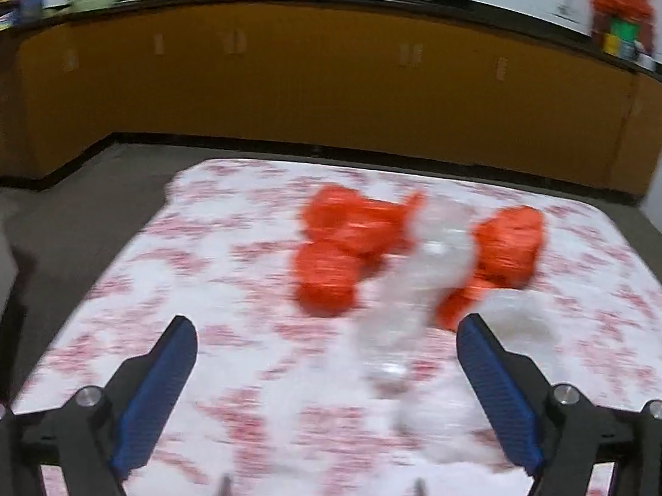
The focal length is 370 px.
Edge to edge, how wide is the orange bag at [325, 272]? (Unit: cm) About 4.2 centimetres.
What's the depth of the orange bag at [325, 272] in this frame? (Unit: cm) About 24.5 centimetres.
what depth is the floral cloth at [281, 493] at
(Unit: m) About 0.143 metres.
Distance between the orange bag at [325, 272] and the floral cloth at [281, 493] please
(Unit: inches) About 5.6 inches.
